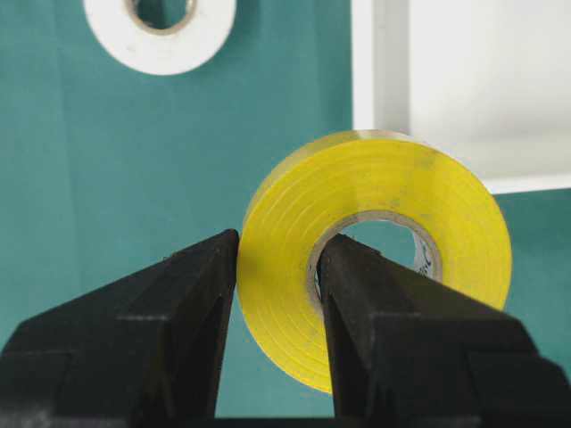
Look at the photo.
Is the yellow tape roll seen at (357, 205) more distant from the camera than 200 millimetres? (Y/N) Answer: N
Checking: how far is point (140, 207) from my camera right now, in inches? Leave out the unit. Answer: 13.2
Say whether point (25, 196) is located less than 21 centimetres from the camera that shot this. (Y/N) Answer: N
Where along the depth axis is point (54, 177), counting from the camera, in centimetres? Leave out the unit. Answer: 32.5
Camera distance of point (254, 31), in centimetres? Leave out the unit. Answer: 31.5
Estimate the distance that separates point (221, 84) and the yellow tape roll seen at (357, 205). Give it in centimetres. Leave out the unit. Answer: 20.7
